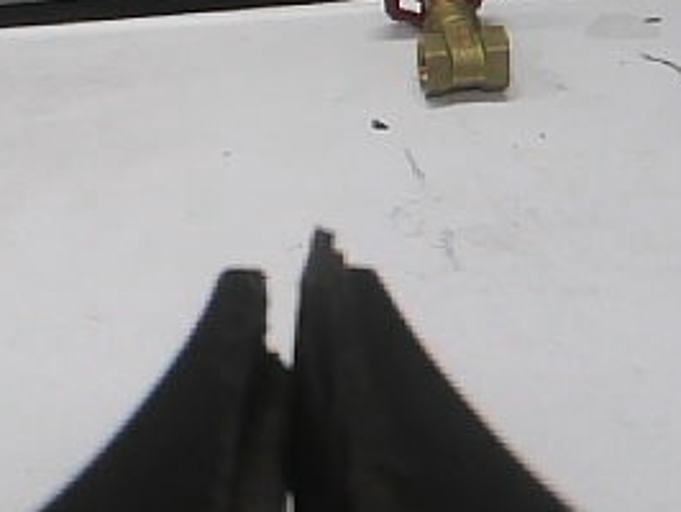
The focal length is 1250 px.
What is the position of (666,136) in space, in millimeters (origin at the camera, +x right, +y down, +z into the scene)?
(122, -45, 473)

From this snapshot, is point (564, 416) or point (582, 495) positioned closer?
point (582, 495)

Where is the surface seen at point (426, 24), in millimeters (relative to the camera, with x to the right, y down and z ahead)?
(35, -94, 508)

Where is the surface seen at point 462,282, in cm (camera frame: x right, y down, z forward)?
(3.9, 0.8, 40.5)

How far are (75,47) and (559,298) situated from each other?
256 mm

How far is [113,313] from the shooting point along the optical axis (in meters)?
0.396

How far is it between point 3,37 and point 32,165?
112mm

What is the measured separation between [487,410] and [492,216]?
0.304 ft

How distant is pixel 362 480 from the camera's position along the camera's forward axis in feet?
0.276

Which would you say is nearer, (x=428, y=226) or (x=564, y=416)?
(x=564, y=416)

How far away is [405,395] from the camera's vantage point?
0.319 feet

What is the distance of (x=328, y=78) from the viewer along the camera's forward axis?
1.686 feet

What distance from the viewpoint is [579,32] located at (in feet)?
1.787

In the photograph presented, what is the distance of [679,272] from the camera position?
407 mm

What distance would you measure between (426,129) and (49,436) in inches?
7.65

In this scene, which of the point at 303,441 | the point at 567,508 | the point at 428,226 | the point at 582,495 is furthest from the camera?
the point at 428,226

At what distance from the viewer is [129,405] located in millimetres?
364

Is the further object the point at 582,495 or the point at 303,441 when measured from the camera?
the point at 582,495

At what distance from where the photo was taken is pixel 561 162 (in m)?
0.460

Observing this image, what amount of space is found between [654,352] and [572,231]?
0.201 ft

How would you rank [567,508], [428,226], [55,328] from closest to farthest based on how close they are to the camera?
1. [567,508]
2. [55,328]
3. [428,226]

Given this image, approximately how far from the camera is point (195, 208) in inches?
17.34

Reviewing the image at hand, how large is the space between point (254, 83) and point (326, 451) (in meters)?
0.423
